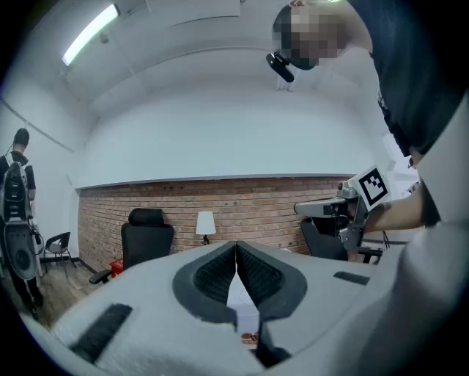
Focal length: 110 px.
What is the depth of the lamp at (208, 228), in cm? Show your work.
Real span ≈ 14.1 cm
Edge pixels: (196, 228), (215, 228)
Apparent span = 215 − 196 = 19 px
Distance from the camera = focal length × real span / apparent span = 110 × 14.1 / 19 = 81.6 cm
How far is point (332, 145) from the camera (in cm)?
101.6
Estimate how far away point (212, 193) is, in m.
1.047
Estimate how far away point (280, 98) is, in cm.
120.0
